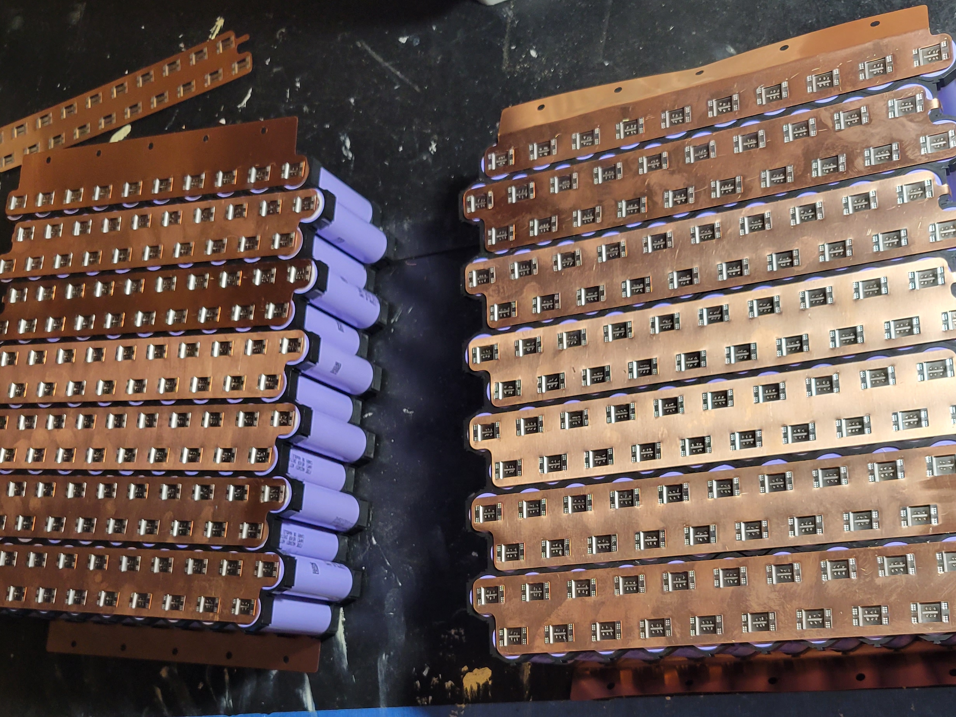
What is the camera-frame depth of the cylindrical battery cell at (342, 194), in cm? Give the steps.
Edge pixels: (318, 175), (374, 216)
True size across the view ≈ 3.9 cm
Size in pixels = √((374 − 318)² + (216 − 175)²) = 69 px
Focal length ≈ 1180 px
Distance = focal length × true size ÷ size in pixels = 1180 × 3.9 ÷ 69 = 66.7 cm
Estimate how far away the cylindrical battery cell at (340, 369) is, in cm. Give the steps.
Edge pixels: (309, 354), (379, 386)
True size across the view ≈ 4.2 cm
Size in pixels = √((379 − 309)² + (386 − 354)²) = 77 px
Distance = focal length × true size ÷ size in pixels = 1180 × 4.2 ÷ 77 = 64.4 cm
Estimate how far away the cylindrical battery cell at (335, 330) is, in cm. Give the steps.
Edge pixels: (303, 314), (368, 350)
True size across the view ≈ 4.0 cm
Size in pixels = √((368 − 303)² + (350 − 314)²) = 74 px
Distance = focal length × true size ÷ size in pixels = 1180 × 4.0 ÷ 74 = 63.8 cm
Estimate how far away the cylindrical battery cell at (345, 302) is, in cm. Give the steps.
Edge pixels: (316, 281), (384, 318)
True size across the view ≈ 4.2 cm
Size in pixels = √((384 − 316)² + (318 − 281)²) = 77 px
Distance = focal length × true size ÷ size in pixels = 1180 × 4.2 ÷ 77 = 64.4 cm
